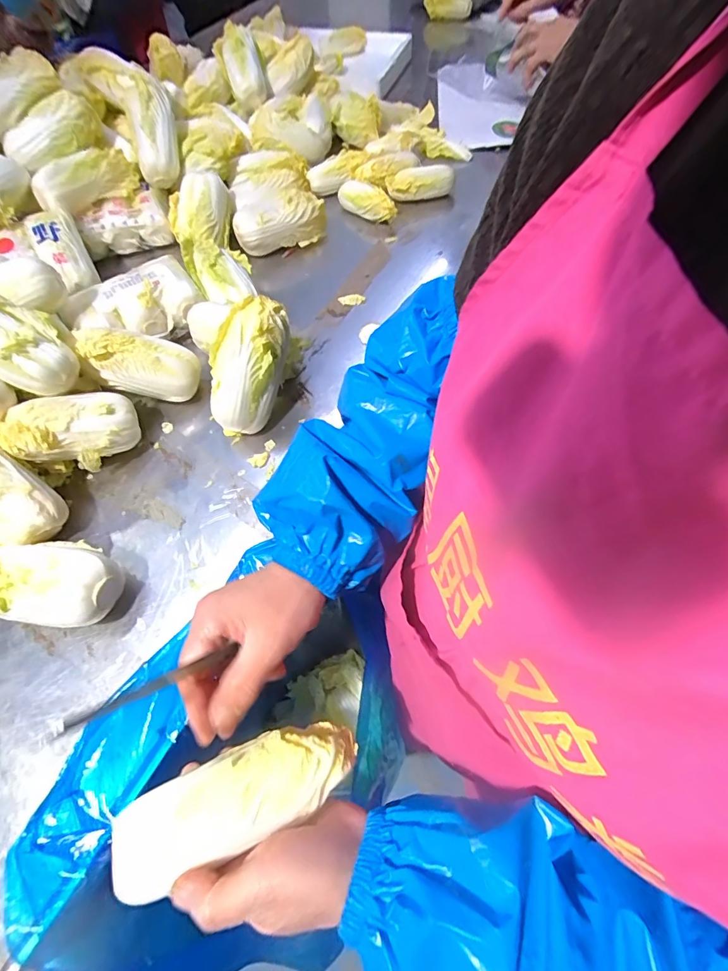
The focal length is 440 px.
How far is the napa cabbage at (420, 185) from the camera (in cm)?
80.8
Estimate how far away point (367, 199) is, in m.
0.767
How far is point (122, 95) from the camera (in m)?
0.714
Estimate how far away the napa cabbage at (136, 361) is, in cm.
58.5
